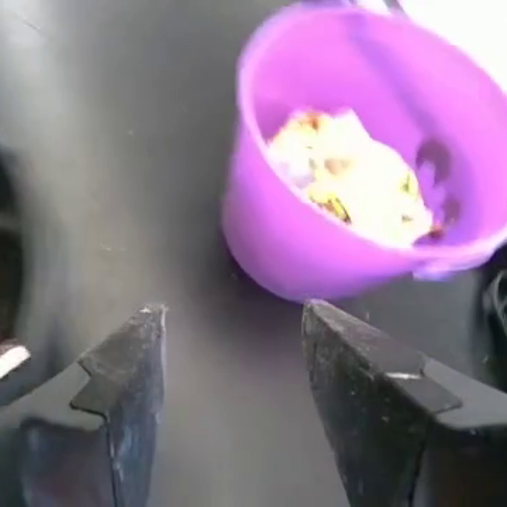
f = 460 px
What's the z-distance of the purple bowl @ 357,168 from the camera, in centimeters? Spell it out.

twenty-four centimetres

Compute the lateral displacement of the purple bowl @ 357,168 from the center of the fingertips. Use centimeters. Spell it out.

eight centimetres right

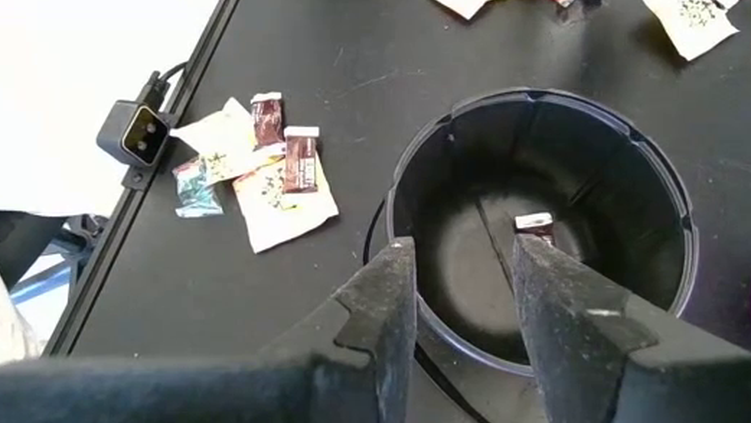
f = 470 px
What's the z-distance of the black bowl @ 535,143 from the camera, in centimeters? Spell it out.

thirty-six centimetres

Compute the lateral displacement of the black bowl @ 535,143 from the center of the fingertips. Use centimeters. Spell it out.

eight centimetres right

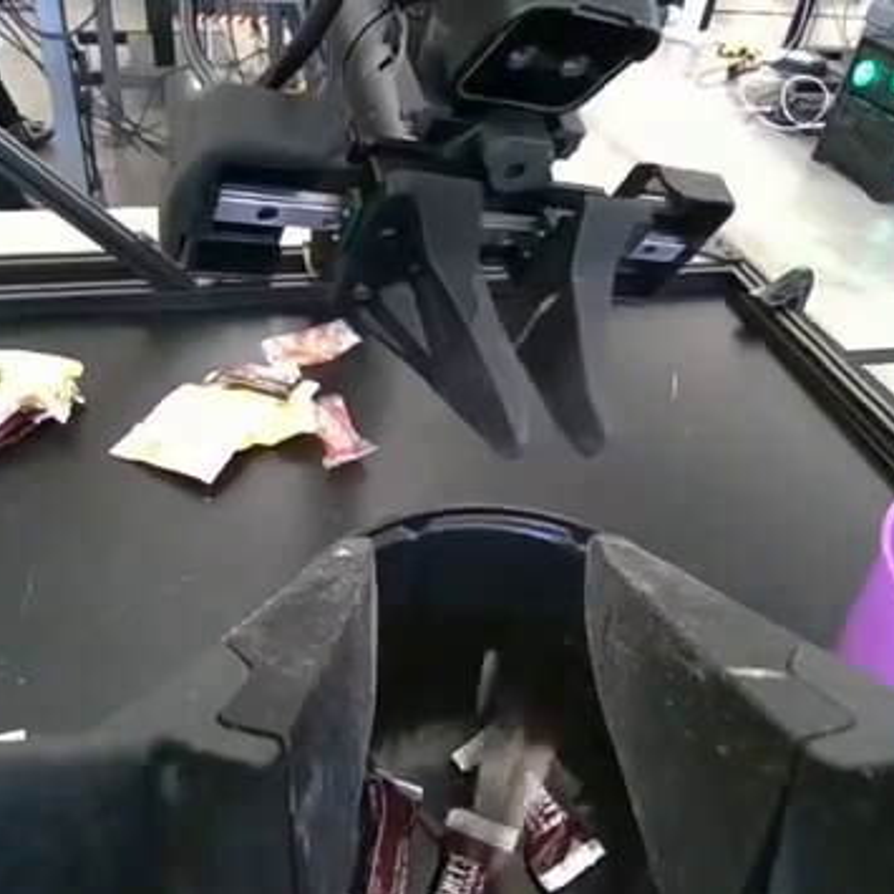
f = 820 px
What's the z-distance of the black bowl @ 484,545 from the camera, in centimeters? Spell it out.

thirty-five centimetres

